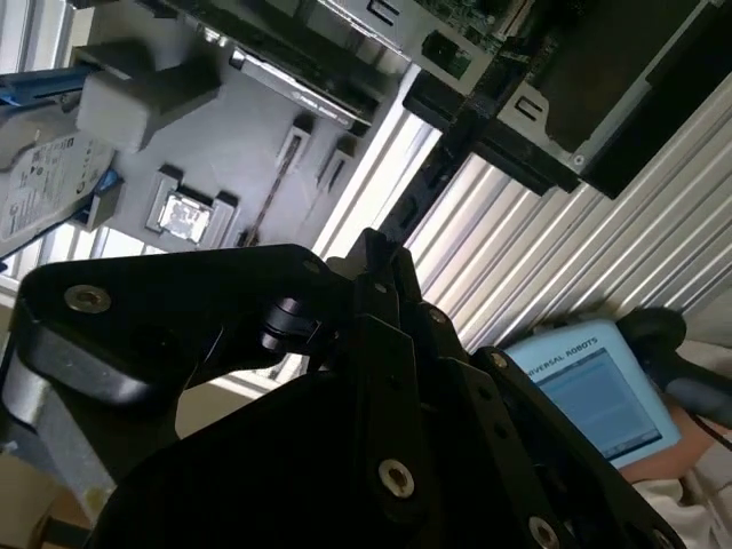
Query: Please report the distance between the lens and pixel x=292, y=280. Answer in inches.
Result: Around 4.0in.
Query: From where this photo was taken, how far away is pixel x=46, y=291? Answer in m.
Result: That's 0.068m.
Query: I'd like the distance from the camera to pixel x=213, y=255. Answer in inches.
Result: 3.8in.
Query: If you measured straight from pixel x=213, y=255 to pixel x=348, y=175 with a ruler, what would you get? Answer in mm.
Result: Somewhere around 280mm.
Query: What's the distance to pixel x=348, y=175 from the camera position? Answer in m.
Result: Pixel x=348, y=175 sits about 0.365m away.
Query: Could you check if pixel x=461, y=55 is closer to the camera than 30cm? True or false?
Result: true
